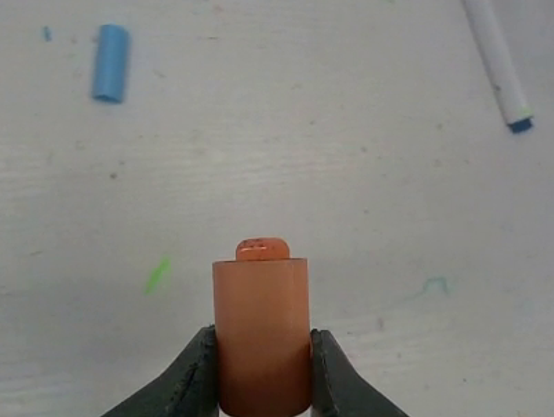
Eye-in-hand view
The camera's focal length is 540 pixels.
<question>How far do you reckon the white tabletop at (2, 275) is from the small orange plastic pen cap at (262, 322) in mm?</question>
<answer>145 millimeters</answer>
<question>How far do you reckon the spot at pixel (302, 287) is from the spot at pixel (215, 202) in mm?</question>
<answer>120 millimeters</answer>
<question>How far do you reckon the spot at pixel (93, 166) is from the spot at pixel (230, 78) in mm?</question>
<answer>73 millimeters</answer>
